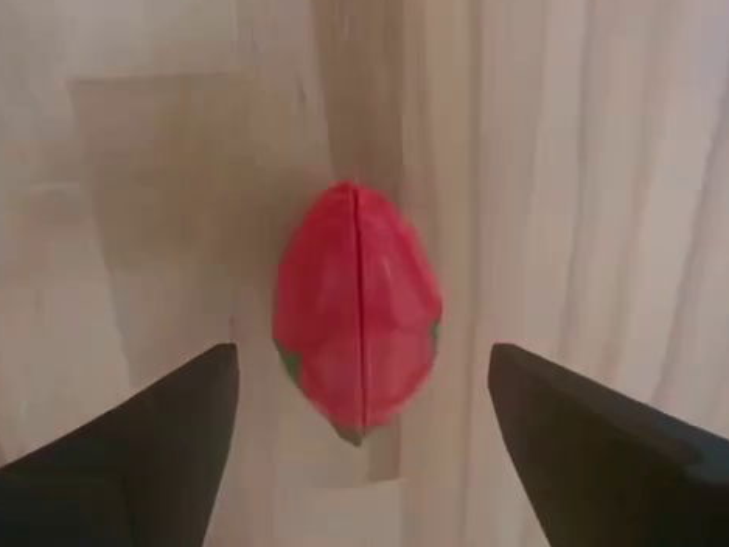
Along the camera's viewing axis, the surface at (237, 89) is 14.1 cm out.
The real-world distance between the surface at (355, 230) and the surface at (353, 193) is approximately 1.1 cm.
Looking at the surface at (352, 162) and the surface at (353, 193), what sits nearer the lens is the surface at (353, 193).
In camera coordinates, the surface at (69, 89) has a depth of 12.9 cm.
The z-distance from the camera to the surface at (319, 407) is 13.9 cm.
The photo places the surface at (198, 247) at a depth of 15.3 cm.
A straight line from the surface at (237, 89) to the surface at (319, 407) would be 9.3 cm long.
